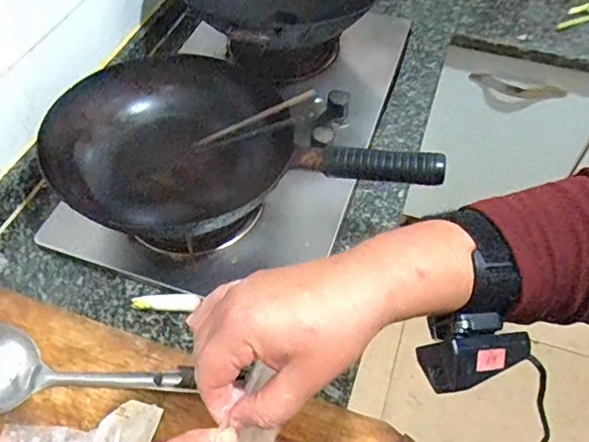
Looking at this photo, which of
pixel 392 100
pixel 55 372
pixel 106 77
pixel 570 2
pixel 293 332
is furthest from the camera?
pixel 570 2

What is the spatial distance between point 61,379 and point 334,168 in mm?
378

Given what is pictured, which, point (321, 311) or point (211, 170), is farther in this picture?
point (211, 170)

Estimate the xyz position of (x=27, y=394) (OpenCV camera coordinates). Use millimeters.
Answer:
(-282, 183, 548)

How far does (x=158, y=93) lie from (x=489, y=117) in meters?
0.79

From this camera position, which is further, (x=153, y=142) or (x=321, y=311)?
(x=153, y=142)

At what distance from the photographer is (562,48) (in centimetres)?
95.2

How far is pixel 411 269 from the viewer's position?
10.78 inches

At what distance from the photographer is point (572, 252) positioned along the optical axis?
11.28 inches

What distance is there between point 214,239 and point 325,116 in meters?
0.26

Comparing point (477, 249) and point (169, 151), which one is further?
point (169, 151)

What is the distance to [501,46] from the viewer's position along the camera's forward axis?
97.1 centimetres

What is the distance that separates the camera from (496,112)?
115.4 cm

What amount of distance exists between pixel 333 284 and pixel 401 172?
318mm

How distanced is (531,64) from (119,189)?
0.80m

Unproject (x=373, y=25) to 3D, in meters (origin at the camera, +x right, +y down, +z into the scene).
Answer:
(0.150, -0.368, 0.977)

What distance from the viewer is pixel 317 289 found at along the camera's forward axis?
0.27m

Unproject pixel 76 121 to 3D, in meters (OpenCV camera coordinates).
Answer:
(-0.259, -0.118, 0.613)

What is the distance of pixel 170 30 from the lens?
89.2 centimetres

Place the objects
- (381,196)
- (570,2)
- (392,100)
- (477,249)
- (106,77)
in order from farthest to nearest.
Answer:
(570,2), (392,100), (381,196), (106,77), (477,249)

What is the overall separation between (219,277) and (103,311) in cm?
14.8

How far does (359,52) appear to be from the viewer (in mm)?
950

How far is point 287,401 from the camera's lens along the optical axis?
0.874 ft
